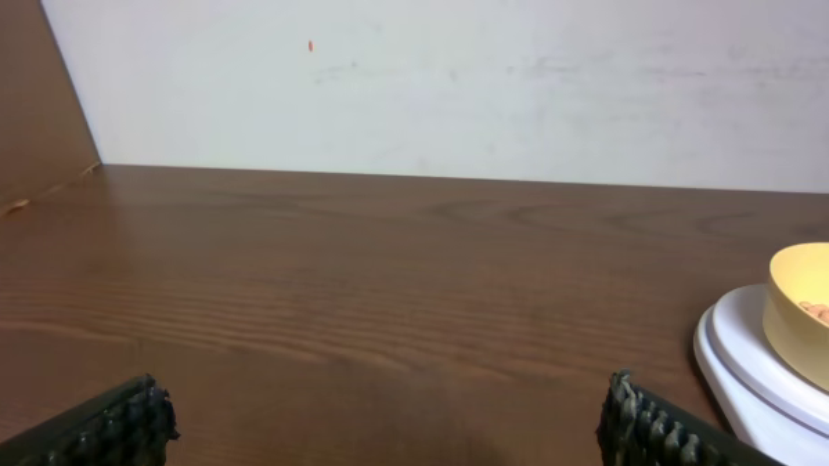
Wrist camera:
Distance from the end of the fingers to the pale yellow bowl at (796, 332), please. Round it. Tell me briefly. -> Roughly 28 cm.
Distance from the jaw tips to the scale at (775, 405) along the approach axis? Round it. Tell me briefly. -> The scale at (775, 405): 12 cm.
On which side, left or right, of the fingers is the scale at (775, 405)? Tell me briefly. -> Right.
